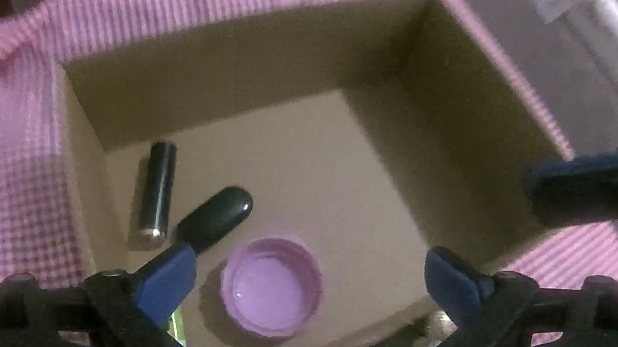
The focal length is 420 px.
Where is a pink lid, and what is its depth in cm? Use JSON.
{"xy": [272, 288], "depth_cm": 28.4}
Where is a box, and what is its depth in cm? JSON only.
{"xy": [253, 52], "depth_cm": 32.1}
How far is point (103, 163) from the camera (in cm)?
30.9
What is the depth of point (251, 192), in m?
0.332
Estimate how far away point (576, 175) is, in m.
0.130
